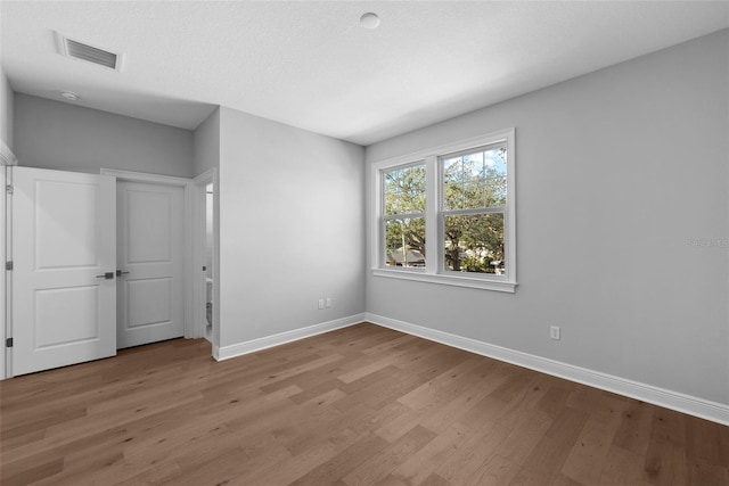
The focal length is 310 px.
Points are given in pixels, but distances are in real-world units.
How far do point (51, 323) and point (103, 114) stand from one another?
90.6 inches

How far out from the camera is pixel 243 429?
83.2 inches

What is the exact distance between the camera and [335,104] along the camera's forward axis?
3.34 metres

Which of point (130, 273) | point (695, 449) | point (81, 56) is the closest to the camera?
point (695, 449)

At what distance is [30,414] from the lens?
89.7 inches

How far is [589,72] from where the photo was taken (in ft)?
8.82

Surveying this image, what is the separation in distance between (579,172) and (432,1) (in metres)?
1.92

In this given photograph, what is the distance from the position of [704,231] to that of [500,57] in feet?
6.37

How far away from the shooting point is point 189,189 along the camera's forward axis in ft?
13.5

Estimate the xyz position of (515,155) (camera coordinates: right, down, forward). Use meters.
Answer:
(1.53, -0.89, 3.15)

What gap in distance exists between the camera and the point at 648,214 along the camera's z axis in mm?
2422

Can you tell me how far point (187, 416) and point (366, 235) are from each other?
127 inches

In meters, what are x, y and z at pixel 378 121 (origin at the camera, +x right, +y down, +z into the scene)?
(0.18, -1.50, 3.83)

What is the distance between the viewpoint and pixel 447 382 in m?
2.78

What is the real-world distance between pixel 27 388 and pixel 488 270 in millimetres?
4478

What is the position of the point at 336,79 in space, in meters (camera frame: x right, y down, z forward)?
(-0.25, -1.48, 2.81)

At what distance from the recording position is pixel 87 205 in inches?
129

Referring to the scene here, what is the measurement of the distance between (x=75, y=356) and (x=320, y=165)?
135 inches

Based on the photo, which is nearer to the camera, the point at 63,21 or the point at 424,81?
the point at 63,21

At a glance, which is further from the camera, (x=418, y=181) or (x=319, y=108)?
(x=418, y=181)

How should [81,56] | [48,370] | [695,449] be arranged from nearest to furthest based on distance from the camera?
1. [695,449]
2. [81,56]
3. [48,370]

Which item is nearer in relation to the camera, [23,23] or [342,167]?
[23,23]

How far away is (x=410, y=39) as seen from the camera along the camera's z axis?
2.24 meters
